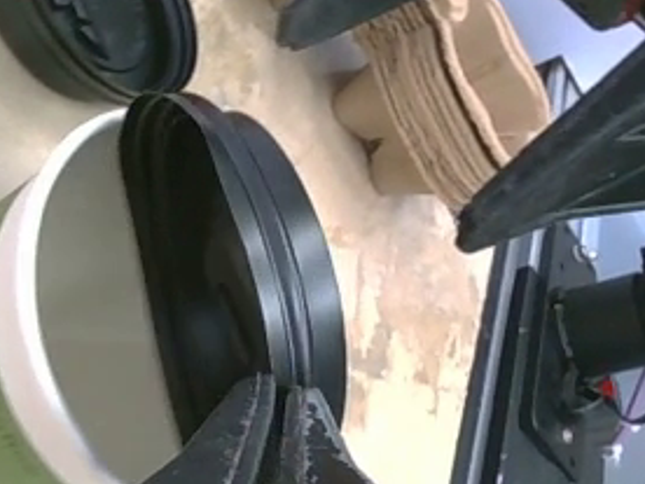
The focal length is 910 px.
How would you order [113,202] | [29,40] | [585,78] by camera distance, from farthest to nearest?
[585,78] → [29,40] → [113,202]

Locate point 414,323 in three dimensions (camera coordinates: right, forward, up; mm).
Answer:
(50, 491, -44)

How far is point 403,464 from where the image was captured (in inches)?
17.49

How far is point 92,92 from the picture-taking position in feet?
1.046

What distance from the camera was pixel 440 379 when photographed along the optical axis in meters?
0.495

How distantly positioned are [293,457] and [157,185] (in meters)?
0.085

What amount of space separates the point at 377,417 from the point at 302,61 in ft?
0.602

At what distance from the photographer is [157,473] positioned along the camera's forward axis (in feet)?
0.334

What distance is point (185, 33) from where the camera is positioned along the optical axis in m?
0.367

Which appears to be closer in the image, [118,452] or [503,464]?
[118,452]

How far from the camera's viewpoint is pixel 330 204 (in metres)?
0.453

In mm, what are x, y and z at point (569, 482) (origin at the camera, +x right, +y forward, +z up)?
(157, 577, -154)

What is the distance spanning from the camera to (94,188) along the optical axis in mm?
183

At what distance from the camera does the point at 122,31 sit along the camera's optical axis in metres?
0.351

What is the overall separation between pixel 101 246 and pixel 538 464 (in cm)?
43.2

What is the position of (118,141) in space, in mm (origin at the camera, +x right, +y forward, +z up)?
(-41, 184, 20)

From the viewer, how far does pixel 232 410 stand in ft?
0.413

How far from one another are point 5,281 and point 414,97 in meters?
0.302

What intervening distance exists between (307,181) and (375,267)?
6.2 cm

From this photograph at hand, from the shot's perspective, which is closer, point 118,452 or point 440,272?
point 118,452

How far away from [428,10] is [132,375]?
30.0 cm

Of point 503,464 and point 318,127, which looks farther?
point 503,464

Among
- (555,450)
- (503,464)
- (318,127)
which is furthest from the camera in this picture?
(555,450)
